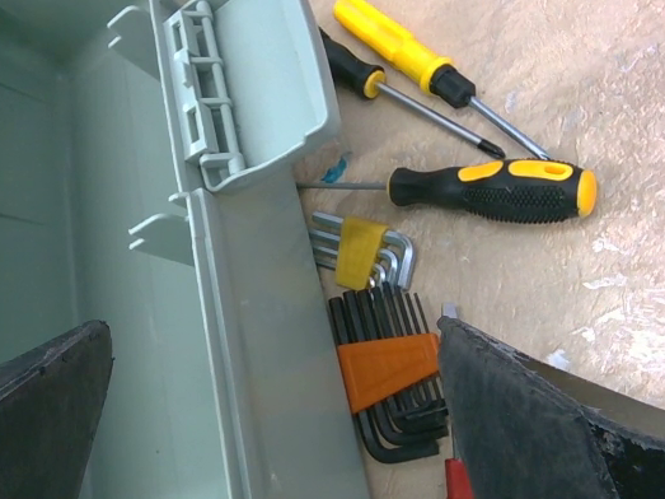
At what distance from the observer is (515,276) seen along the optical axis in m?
0.238

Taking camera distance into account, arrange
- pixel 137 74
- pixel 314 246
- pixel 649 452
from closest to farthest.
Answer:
pixel 649 452, pixel 314 246, pixel 137 74

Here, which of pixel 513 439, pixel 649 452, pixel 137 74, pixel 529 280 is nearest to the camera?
pixel 649 452

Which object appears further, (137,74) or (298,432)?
(137,74)

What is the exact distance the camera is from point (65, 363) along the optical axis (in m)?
0.111

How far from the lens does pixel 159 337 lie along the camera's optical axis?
0.325 metres

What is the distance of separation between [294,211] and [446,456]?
0.420 ft

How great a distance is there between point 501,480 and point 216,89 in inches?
6.44

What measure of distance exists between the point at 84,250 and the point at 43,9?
0.180m

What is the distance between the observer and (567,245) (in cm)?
23.1

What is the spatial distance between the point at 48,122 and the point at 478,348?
1.309 feet

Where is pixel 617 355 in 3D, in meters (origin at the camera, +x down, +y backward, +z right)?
(0.039, -0.215, 0.105)

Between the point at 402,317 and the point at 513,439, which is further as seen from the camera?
the point at 402,317

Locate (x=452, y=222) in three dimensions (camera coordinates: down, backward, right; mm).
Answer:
(-12, -256, 53)

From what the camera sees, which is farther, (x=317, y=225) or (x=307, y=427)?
(x=317, y=225)

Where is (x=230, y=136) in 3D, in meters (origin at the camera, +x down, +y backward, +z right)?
(-0.041, -0.198, -0.037)

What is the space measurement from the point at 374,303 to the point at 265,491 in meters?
0.117

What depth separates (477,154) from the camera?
256 millimetres

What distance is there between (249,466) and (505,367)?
81 mm

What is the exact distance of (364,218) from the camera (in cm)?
27.5

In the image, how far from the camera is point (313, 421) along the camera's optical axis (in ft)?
0.678

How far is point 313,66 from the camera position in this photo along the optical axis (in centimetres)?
18.5

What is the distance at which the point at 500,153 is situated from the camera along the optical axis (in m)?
0.249
